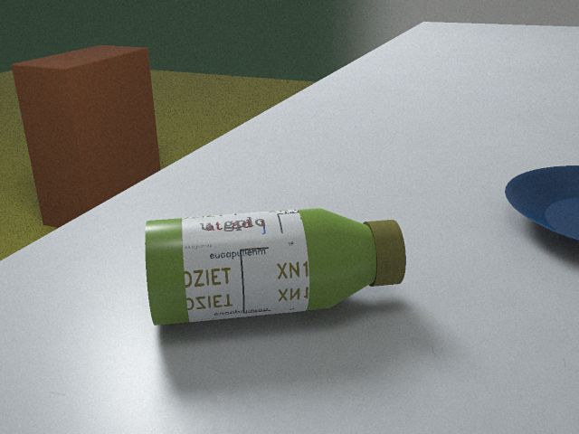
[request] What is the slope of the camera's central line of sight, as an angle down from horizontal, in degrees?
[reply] 24 deg
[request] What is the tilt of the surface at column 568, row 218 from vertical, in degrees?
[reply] 90 deg
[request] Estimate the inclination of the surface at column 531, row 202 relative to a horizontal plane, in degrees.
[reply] 28 deg
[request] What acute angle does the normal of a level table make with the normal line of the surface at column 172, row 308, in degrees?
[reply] 76 deg
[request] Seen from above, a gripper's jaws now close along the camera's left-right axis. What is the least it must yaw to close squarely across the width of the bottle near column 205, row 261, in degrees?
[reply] 81 deg
